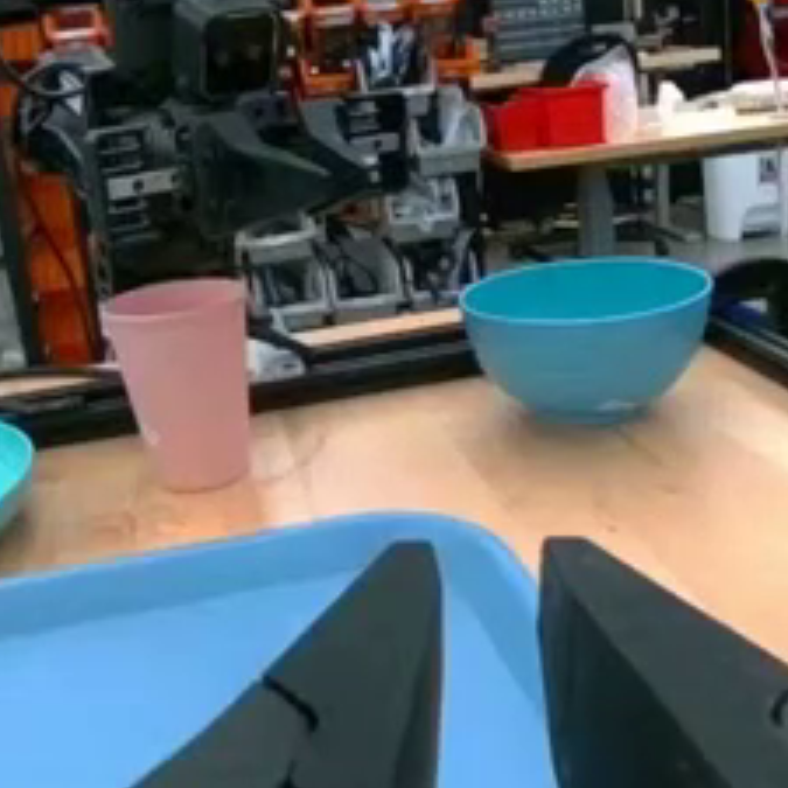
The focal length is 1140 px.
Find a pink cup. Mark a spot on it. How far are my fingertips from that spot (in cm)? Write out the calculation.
Where the fingertips would meet: pixel (483, 580), depth: about 10.9 cm
Pink cup: pixel (176, 411), depth: about 65.2 cm
Forward = object depth - fingertip depth = 65.2 - 10.9 = 54.3 cm
Right of the fingertips: about -12.3 cm
Down from the fingertips: about -0.4 cm
Straight-line distance = sqrt(forward^2 + right^2 + down^2) = sqrt(54.3^2 + (-12.3)^2 + (-0.4)^2) = 55.7 cm
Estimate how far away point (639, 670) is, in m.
0.077
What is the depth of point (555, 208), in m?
2.717
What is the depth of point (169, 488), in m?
0.673
